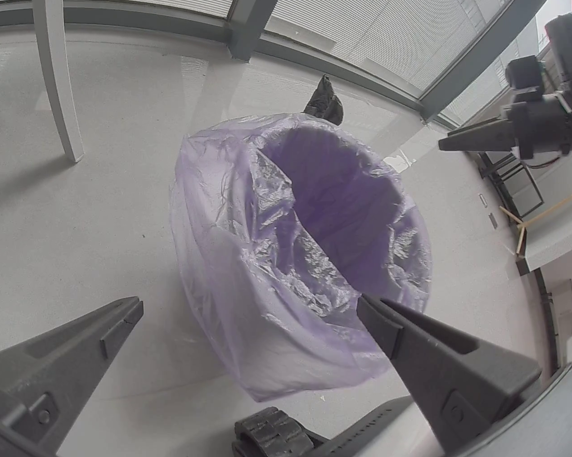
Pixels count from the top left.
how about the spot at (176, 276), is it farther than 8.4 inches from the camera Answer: Yes.
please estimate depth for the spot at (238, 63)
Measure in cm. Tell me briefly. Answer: Relative to the camera, the spot at (238, 63) sits at a depth of 61.2 centimeters.
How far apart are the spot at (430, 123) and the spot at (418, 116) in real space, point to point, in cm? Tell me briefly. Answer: The distance separating the spot at (430, 123) and the spot at (418, 116) is roughly 16.8 centimeters.
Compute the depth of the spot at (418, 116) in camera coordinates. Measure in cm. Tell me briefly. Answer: The depth of the spot at (418, 116) is 136.3 centimeters.
